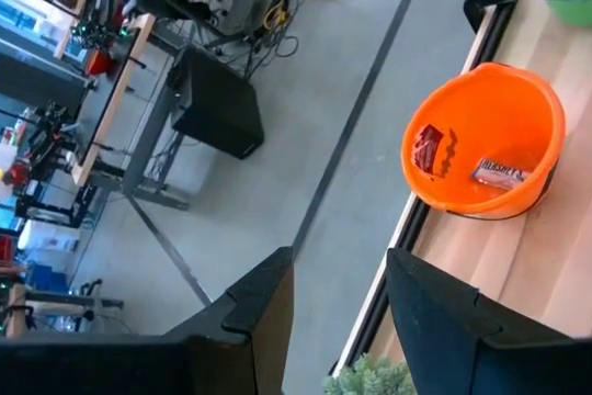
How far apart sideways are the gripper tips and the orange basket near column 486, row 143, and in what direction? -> right 22.9 centimeters
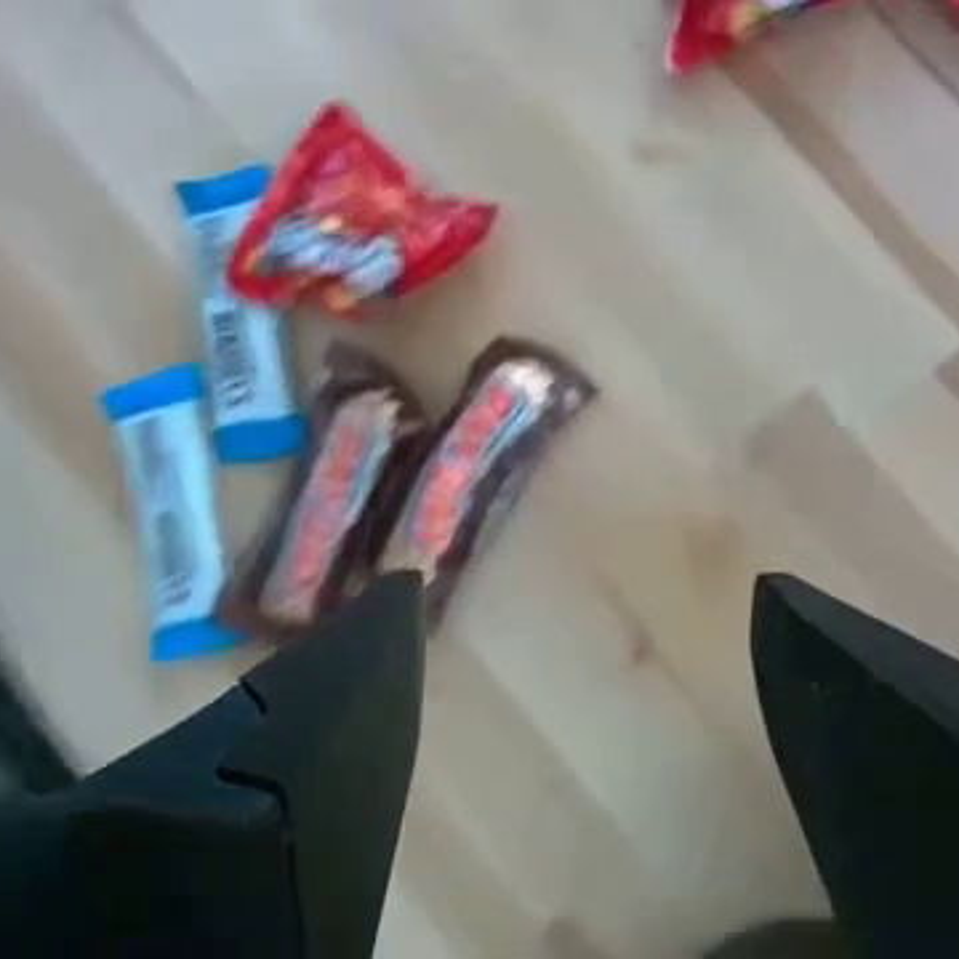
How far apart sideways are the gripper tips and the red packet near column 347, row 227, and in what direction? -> left 6.7 centimeters
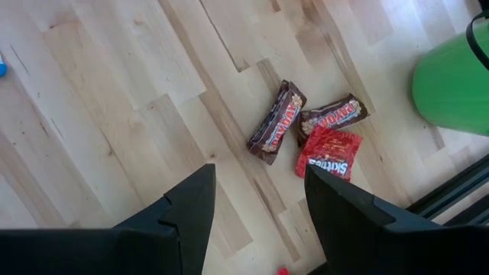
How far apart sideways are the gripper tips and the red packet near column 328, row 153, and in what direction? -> right 9.9 centimeters
